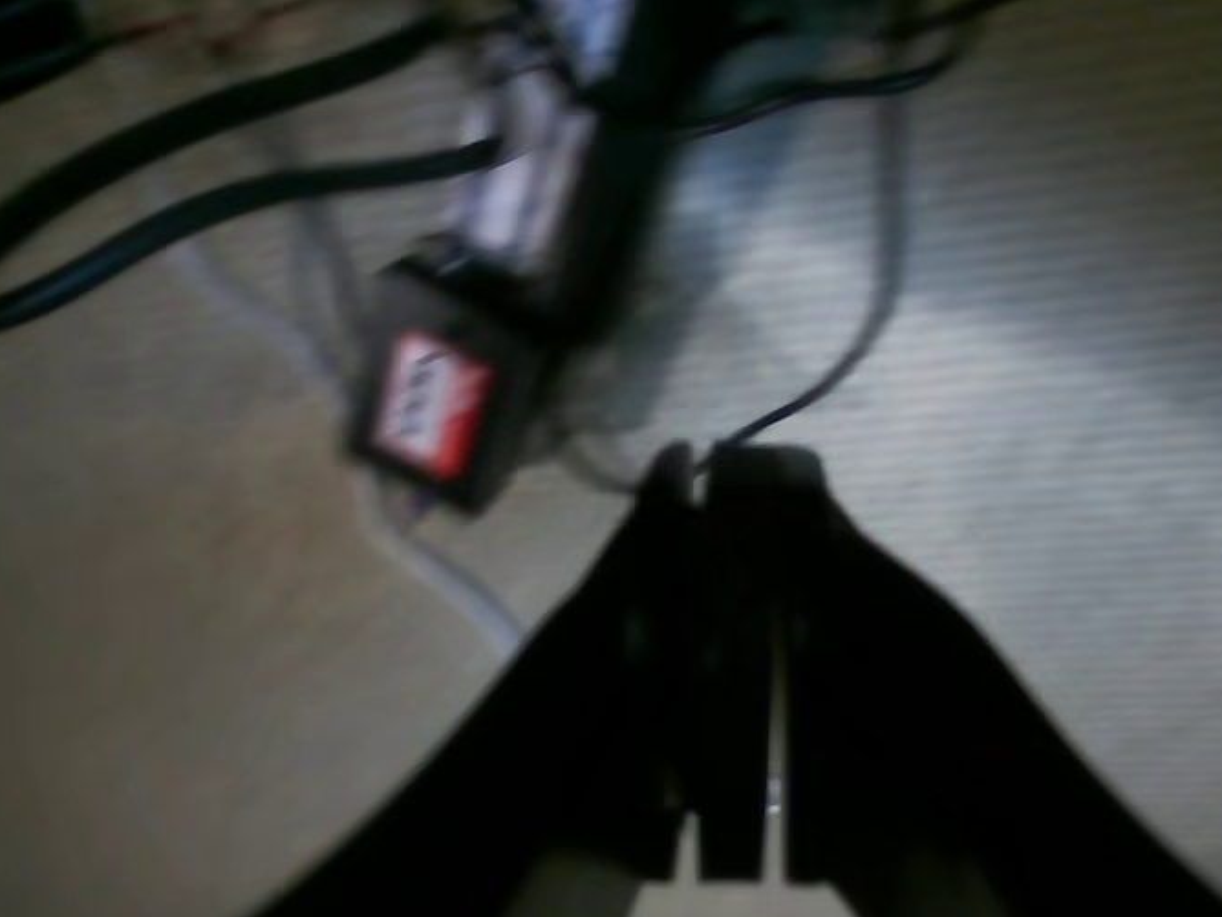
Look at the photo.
the labelled box at (432, 405) width (real):
9 cm.
the labelled box at (432, 405) observed depth:
53 cm.
